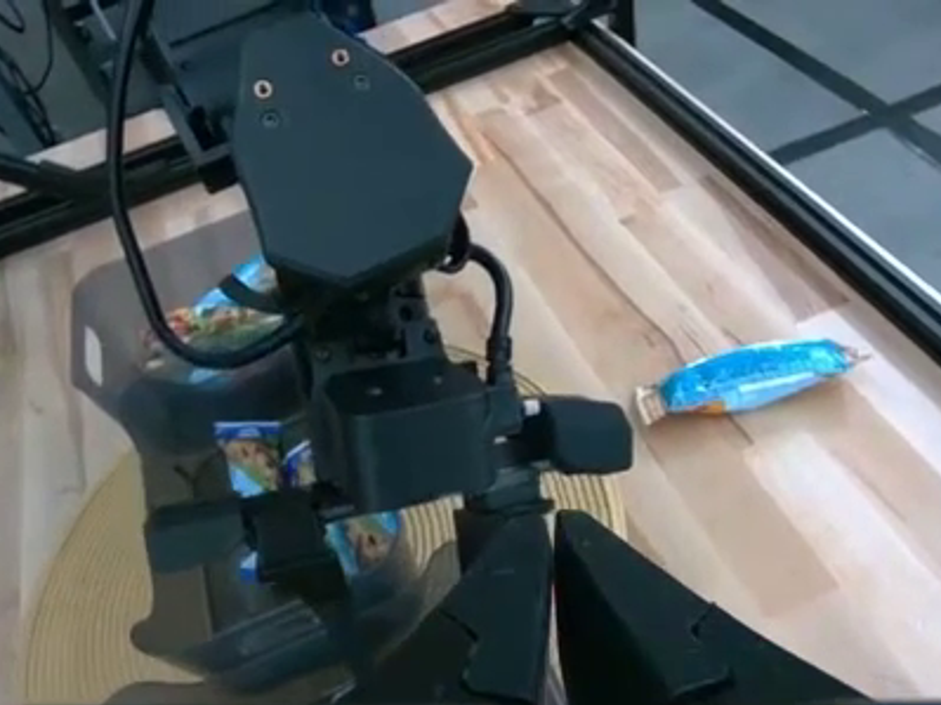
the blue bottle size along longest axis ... Not in frame.
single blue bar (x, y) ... (755, 376)
